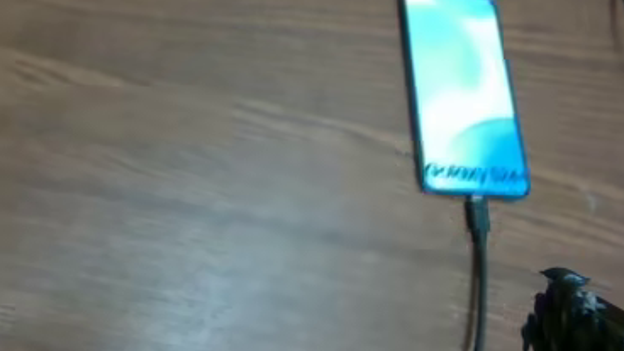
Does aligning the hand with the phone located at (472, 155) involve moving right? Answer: Yes.
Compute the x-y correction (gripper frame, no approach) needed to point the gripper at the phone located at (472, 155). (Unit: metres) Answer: Right by 0.155 m, down by 0.105 m.
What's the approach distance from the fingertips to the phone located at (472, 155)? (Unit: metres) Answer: Approx. 0.242 m.
